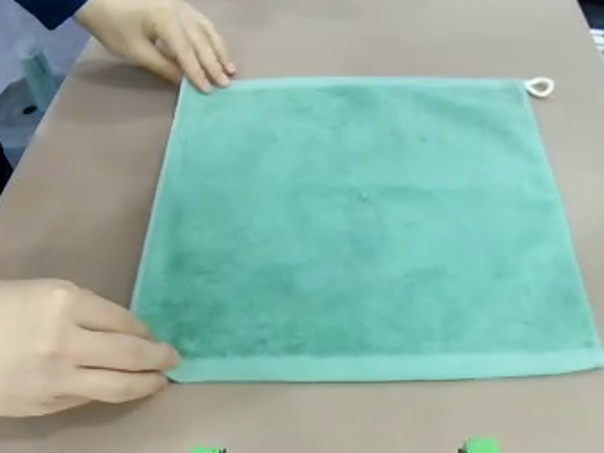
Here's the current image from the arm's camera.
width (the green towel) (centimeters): 34.1
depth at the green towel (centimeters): 50.6
